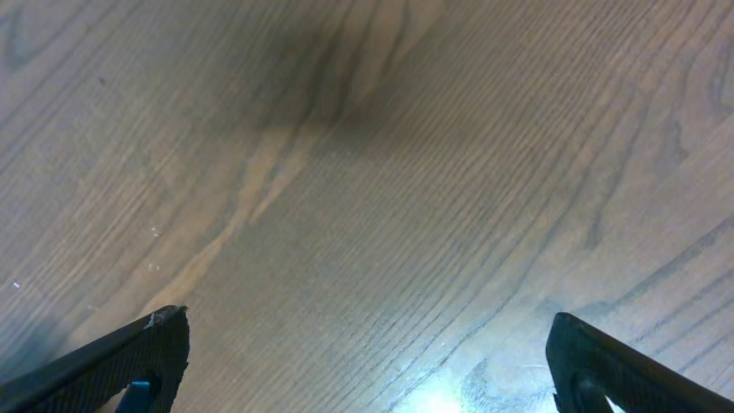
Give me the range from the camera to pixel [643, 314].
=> roughly 23.1 centimetres
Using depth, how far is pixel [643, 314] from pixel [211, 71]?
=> roughly 34.4 centimetres
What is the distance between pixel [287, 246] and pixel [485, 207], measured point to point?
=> roughly 14.2 centimetres
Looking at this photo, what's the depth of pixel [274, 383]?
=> roughly 26.8 centimetres
